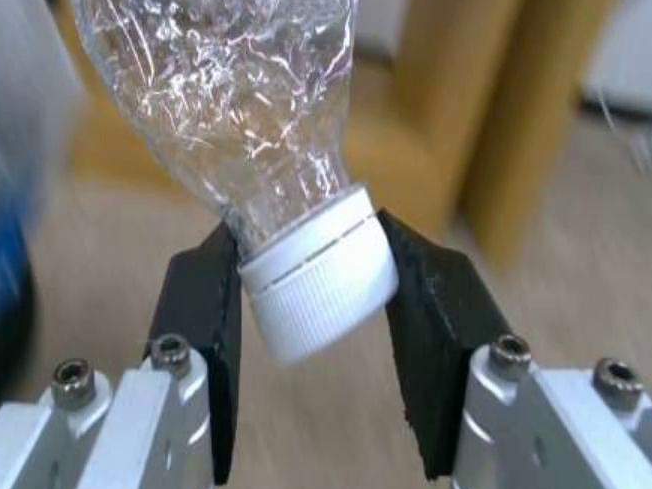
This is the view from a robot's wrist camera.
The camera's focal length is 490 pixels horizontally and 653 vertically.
Let me know the depth of pixel [310, 313]. No need to be exact. 0.11 meters
What's the spatial distance between pixel [392, 440] and pixel [104, 129]? No need to be exact. 0.52 meters
How far from the camera would you say pixel [141, 303] is? No need to be exact. 0.58 meters
How far back from the lens is pixel [269, 282]? No need to be exact. 0.11 meters
How far is pixel [104, 129] from me, looking through this camera? No need to be exact. 0.69 meters
